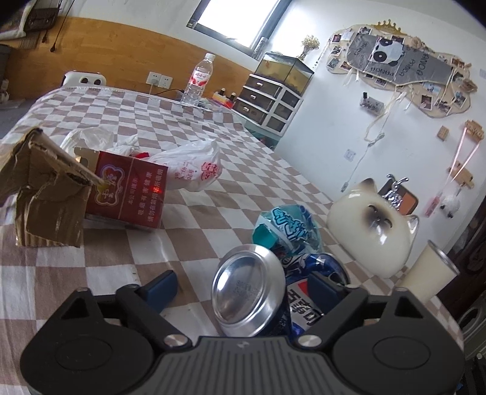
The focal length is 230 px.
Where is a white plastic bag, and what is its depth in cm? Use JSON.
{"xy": [194, 167], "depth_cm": 19.8}
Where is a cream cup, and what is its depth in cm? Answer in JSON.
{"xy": [425, 279], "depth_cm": 24.9}
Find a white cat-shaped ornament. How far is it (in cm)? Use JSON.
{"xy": [373, 231], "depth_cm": 31.2}
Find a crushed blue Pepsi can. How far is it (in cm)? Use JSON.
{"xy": [249, 292], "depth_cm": 12.2}
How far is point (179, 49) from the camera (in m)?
1.11
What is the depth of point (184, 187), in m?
0.21
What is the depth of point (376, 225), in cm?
31.0
